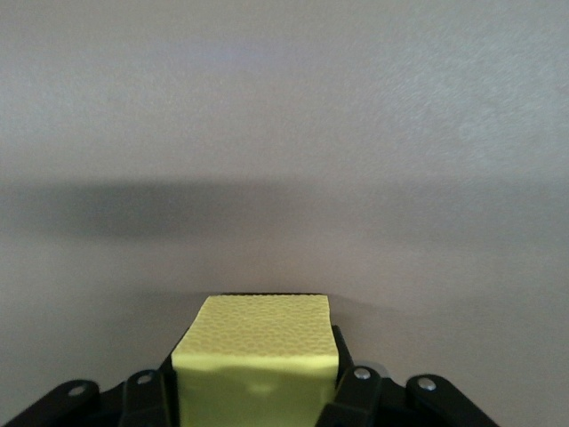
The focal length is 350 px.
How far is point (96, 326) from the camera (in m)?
0.190
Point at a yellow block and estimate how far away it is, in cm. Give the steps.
Location: (255, 359)
Edge pixels: (172, 360), (337, 360)
Size in the image = 337 - 172 = 165 px
Physical size ~ 5.4 cm
Distance = focal length * physical size / size in the image = 350 * 5.4 / 165 = 11.5 cm
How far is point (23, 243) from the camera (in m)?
0.185
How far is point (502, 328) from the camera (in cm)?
17.0
